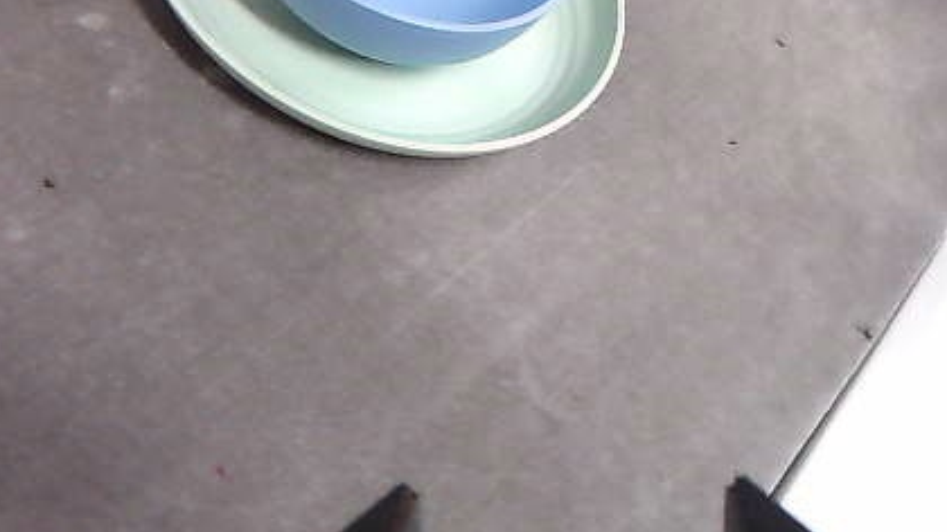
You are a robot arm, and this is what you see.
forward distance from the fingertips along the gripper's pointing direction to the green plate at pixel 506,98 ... 32.4 cm.
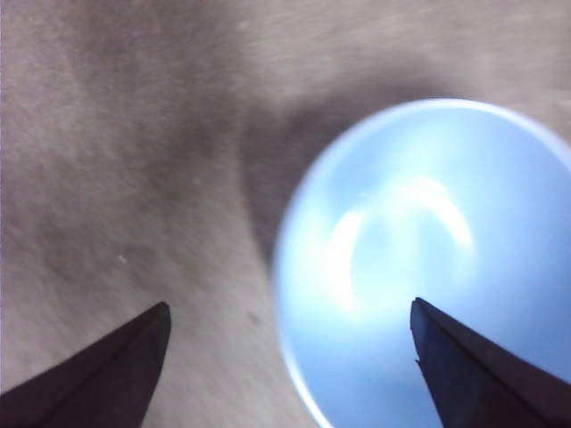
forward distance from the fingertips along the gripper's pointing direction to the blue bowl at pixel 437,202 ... 7.7 cm.
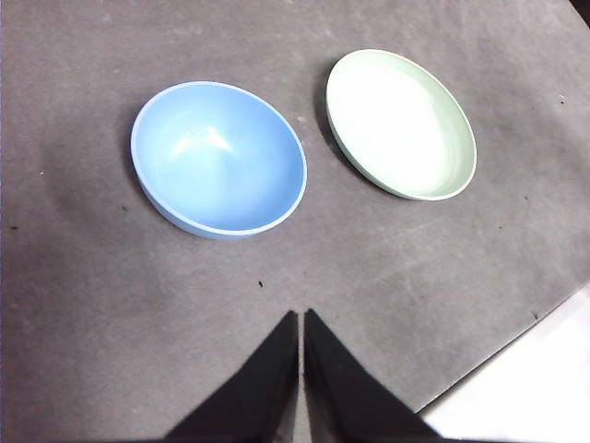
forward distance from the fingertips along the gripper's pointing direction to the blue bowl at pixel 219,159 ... 26.8 cm.
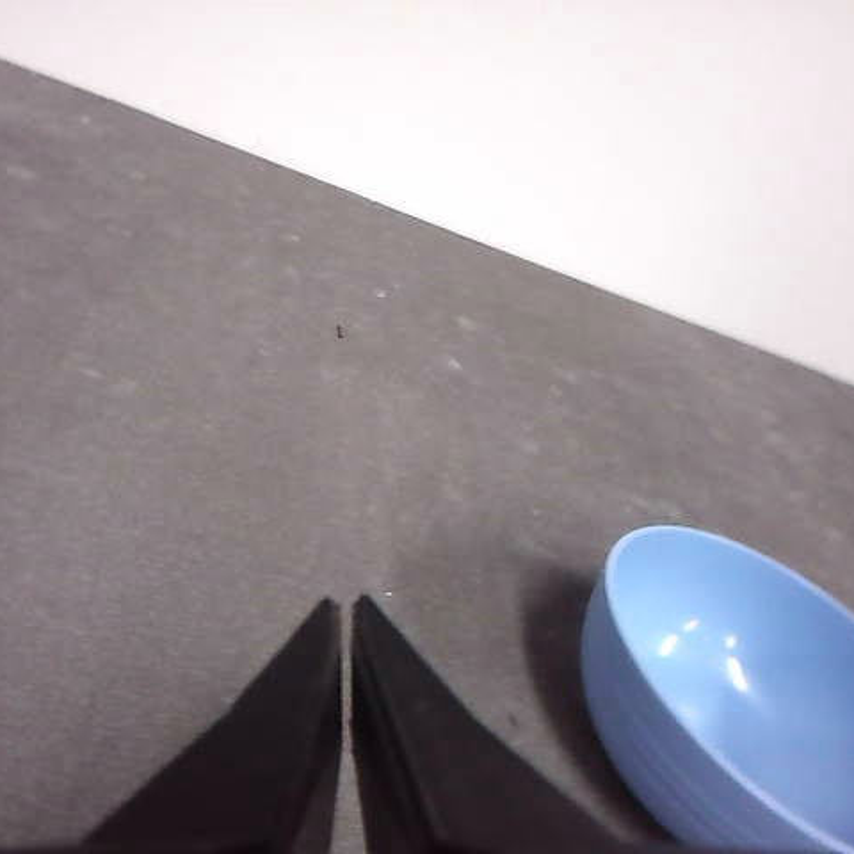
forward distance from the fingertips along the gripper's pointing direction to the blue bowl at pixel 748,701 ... 15.9 cm.
